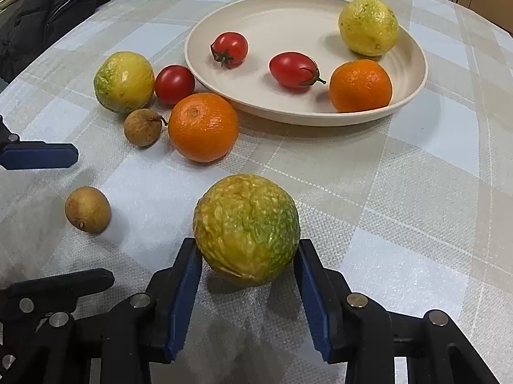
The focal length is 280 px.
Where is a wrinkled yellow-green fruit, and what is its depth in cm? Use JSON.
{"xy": [247, 228], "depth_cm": 10.3}
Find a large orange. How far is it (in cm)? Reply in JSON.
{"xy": [203, 127], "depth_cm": 15.0}
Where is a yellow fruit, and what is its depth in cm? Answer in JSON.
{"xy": [368, 25], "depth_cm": 18.6}
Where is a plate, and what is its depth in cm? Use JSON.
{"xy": [215, 15], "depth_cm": 24.0}
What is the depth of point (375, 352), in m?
0.054
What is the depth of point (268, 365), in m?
0.109
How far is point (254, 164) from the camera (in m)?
0.171
